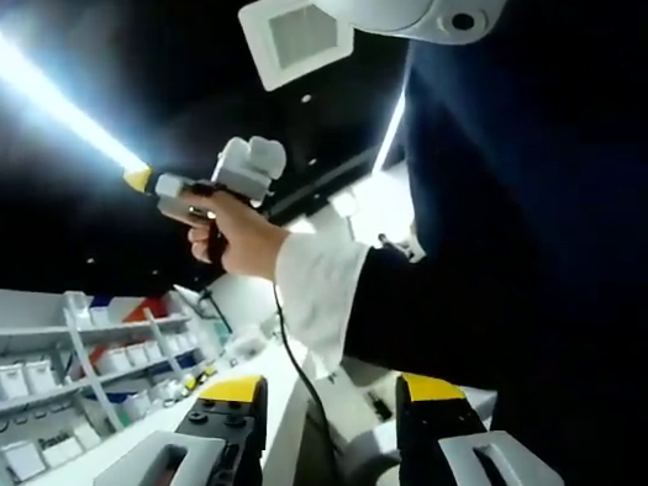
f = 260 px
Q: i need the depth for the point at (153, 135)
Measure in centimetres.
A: Roughly 188.9 centimetres.
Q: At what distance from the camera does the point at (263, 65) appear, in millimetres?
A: 1735 millimetres or so.
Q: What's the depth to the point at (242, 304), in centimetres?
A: Somewhere near 568.0 centimetres.
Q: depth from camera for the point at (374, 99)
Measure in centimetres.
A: About 333.1 centimetres.
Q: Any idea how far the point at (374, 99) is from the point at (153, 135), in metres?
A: About 2.892 metres.
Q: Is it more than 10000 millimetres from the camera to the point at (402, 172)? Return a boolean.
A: False
